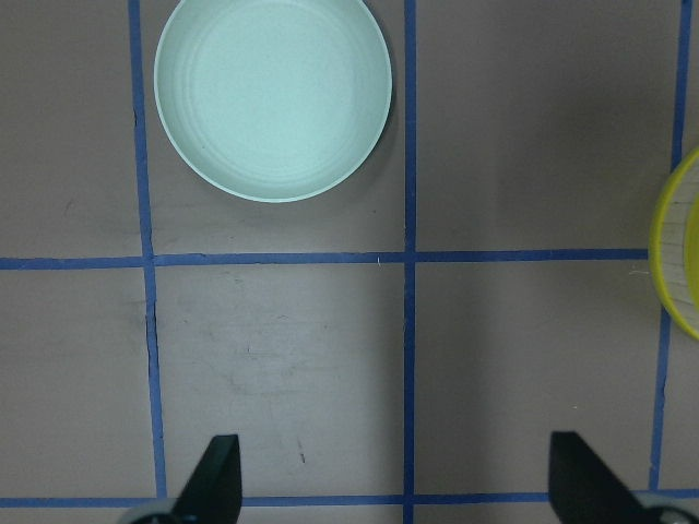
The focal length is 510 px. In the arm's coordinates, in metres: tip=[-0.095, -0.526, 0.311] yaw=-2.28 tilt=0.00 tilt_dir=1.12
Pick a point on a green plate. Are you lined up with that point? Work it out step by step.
Green plate: at (272, 97)
Spot straight below the gripper: (367, 289)
Error right in the picture ≈ -0.083 m
Error up in the picture ≈ 0.174 m
Picture right, in the arm's axes = (cos(yaw), sin(yaw)) = (cos(-2.28), sin(-2.28)) = (-0.651, -0.759)
Picture up, in the arm's axes = (-sin(yaw), cos(yaw)) = (0.759, -0.651)
Move = error right · picture right + error up · picture up = -0.083 · (-0.651, -0.759) + 0.174 · (0.759, -0.651) = (0.186, -0.050) m
Goal = tip + move = (-0.095, -0.526) + (0.186, -0.050) = (0.091, -0.576) m
Length of the move = √(0.186² + (-0.050)²) = 0.193 m
Lined up (within 0.02 m)? 0.193 ≥ 0.02, so no
